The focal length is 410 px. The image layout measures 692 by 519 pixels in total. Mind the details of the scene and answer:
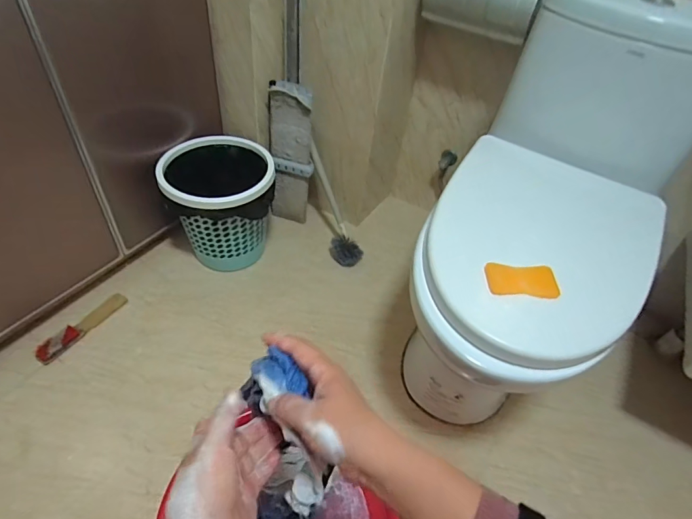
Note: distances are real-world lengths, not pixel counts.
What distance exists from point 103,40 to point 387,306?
1136 millimetres

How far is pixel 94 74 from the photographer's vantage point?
1.227 m

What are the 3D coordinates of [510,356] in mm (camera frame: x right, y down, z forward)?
(218, 128, 541)

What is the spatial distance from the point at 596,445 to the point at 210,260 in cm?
98.9

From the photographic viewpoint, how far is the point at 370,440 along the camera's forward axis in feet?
1.025

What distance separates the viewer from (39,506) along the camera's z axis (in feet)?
2.327

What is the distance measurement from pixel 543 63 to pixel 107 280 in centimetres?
111.0

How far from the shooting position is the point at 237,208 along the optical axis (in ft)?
3.081

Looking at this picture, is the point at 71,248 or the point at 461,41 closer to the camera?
the point at 71,248

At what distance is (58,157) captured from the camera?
2.613 ft

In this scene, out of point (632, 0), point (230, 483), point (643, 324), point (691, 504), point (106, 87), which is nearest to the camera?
point (230, 483)

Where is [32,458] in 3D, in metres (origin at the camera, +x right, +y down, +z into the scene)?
(-0.584, 0.370, 0.761)

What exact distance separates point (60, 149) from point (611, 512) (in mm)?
1248

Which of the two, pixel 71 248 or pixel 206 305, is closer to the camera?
pixel 71 248

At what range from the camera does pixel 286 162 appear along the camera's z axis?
1.130 metres

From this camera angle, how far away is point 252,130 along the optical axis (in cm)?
109.8

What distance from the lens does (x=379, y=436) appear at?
0.314m

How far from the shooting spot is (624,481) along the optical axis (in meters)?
0.814

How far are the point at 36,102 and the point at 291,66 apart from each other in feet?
1.753

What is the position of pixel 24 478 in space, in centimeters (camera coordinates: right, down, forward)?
(-57.9, 39.4, 73.6)

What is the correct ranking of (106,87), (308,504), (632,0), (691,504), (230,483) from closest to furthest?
(230,483)
(308,504)
(632,0)
(691,504)
(106,87)

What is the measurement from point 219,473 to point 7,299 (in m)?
0.812

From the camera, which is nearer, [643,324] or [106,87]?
[643,324]
